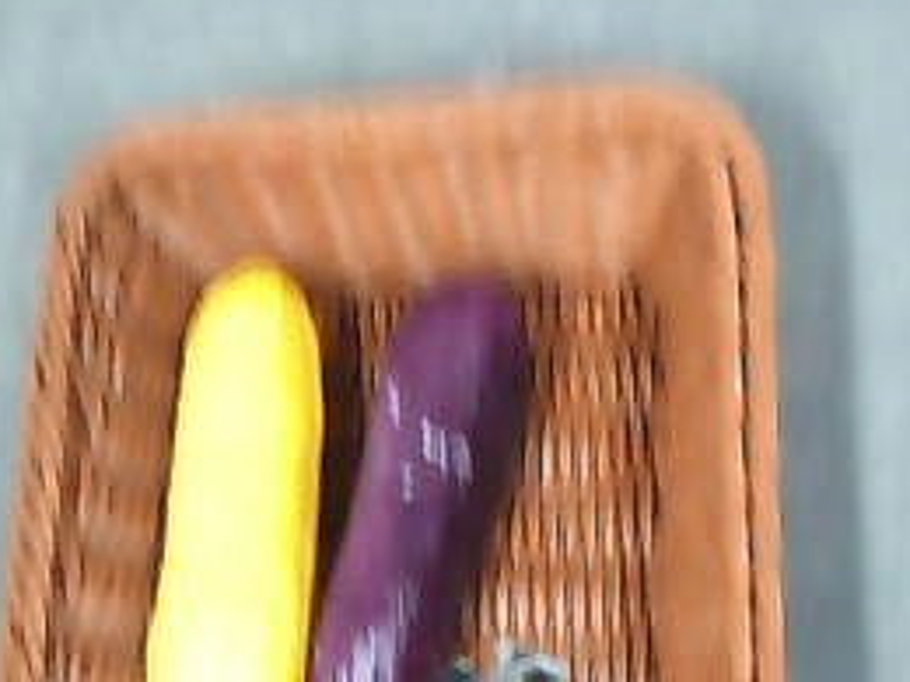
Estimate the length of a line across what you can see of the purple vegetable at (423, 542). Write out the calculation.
Real size ≈ 3.5 cm
Endpoints: (348, 523), (480, 557)
Size in pixels = √((480 − 348)² + (557 − 523)²) = 136 px
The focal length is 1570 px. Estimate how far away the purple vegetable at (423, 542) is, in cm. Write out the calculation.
Distance = focal length × real size ÷ size in pixels = 1570 × 3.5 ÷ 136 = 40.4 cm
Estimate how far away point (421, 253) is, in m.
0.456
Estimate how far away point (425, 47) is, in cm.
50.4
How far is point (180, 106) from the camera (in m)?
0.509
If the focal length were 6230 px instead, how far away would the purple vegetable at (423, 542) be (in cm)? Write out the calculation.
Distance = focal length × real size ÷ size in pixels = 6230 × 3.5 ÷ 136 = 160.3 cm
